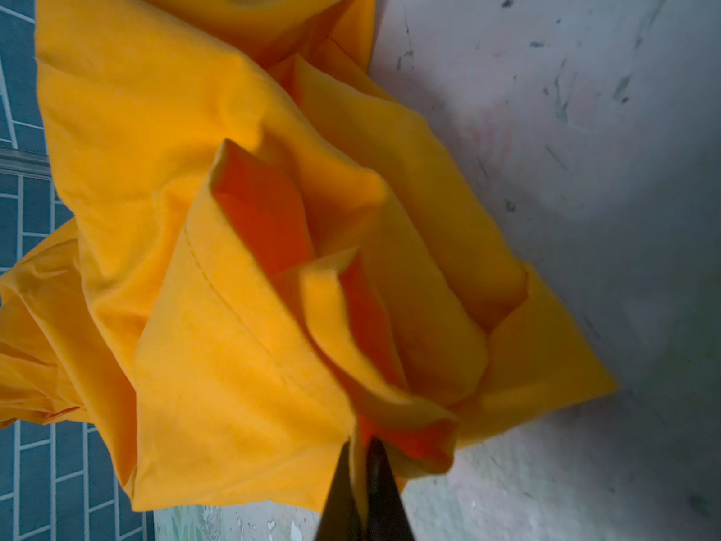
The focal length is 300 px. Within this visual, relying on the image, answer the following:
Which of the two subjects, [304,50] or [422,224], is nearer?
[422,224]

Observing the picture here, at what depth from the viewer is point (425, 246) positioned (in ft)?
0.331

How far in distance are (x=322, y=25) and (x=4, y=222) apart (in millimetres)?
707

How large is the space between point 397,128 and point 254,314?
0.079 m

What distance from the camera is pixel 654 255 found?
0.081m

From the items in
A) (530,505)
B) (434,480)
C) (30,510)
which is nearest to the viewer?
(530,505)

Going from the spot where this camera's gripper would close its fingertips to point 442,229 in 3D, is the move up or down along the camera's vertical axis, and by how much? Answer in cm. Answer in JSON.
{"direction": "up", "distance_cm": 6.7}

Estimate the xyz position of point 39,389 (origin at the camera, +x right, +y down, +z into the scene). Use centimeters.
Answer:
(-24.6, 8.5, 22.8)

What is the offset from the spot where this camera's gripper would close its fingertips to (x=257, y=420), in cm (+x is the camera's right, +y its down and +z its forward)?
(-3.1, -0.8, 0.3)

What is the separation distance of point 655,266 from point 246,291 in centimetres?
11.1

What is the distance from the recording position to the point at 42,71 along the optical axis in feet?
0.410

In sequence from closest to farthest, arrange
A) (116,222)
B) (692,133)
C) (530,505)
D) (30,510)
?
(692,133)
(530,505)
(116,222)
(30,510)

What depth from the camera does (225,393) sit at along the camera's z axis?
100 mm

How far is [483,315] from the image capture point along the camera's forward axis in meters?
0.104

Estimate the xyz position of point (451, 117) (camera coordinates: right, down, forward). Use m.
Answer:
(0.037, -0.058, 0.125)

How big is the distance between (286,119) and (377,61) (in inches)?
3.06

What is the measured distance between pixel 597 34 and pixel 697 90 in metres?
0.030

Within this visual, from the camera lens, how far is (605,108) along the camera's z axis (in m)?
0.089

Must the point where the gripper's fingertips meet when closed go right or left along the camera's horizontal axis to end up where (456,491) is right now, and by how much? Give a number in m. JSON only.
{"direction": "right", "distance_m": 0.040}

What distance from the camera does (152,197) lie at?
138 millimetres

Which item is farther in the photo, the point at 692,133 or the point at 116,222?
the point at 116,222

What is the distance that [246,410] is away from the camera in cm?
9.7

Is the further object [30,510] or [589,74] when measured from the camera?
[30,510]

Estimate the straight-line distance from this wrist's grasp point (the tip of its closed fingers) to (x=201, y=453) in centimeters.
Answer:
7.1

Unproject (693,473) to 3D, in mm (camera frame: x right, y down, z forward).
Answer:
(83, 47, 74)

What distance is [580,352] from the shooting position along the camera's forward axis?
88 mm

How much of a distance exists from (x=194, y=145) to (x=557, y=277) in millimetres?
141
